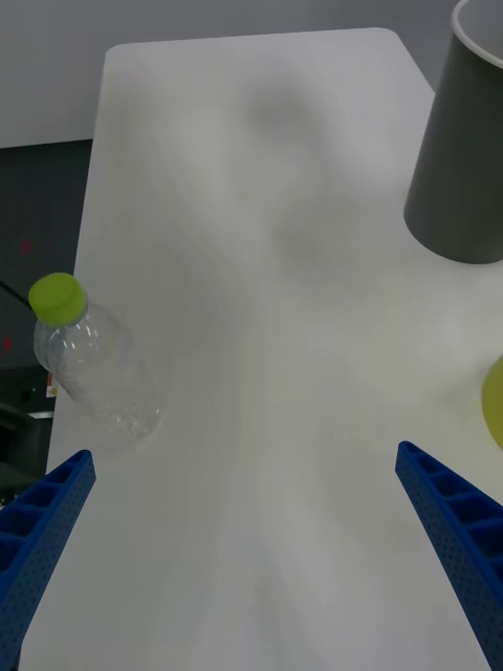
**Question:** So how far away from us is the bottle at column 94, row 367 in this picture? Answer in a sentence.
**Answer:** It's 0.282 meters away.

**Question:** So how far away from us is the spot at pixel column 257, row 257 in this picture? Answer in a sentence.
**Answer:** It's 0.535 meters away.

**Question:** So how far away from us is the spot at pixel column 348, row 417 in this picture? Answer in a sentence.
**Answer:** It's 0.421 meters away.

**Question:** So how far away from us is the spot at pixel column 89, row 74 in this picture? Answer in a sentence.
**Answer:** It's 1.605 meters away.

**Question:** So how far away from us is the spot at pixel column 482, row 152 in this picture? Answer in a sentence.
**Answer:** It's 0.400 meters away.

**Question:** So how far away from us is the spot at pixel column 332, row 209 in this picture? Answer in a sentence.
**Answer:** It's 0.581 meters away.

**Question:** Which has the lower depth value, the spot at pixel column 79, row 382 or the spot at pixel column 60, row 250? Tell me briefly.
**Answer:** the spot at pixel column 79, row 382

